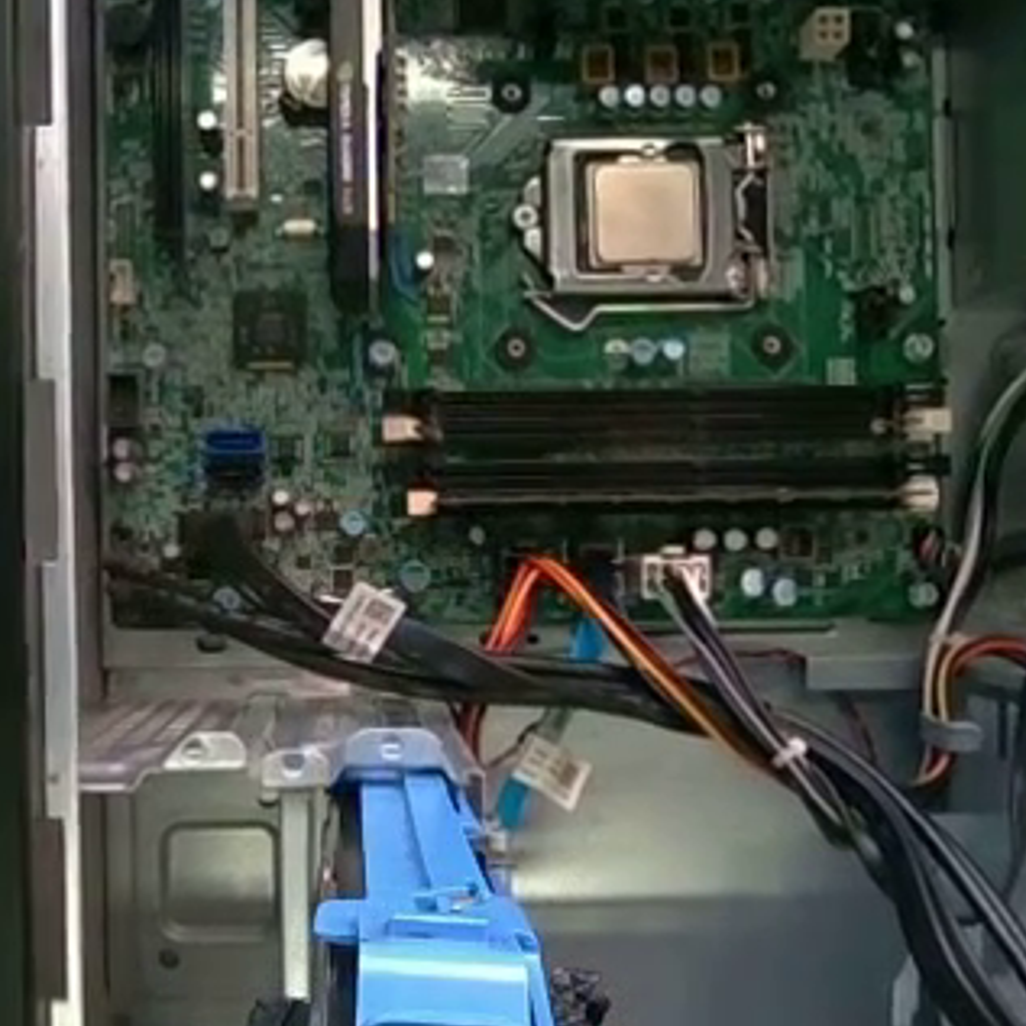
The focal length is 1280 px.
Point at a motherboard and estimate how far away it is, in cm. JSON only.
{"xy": [519, 111], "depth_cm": 37.2}
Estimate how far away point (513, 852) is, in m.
0.390
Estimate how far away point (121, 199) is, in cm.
37.1
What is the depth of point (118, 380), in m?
0.368
